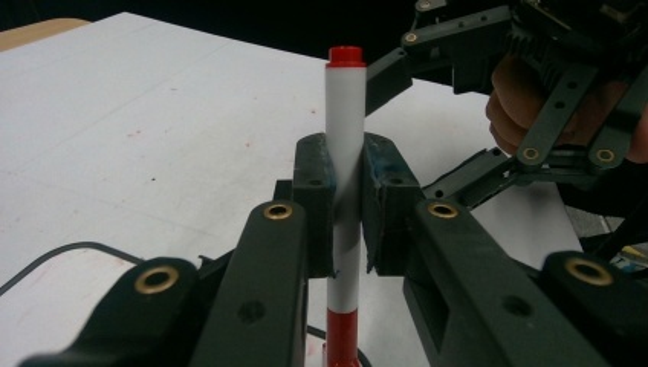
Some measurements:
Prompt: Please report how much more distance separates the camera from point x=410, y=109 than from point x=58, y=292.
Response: 18.0cm

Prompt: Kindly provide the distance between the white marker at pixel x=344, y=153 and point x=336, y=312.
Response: 5.1cm

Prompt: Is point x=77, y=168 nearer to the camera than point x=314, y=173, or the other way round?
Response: point x=314, y=173

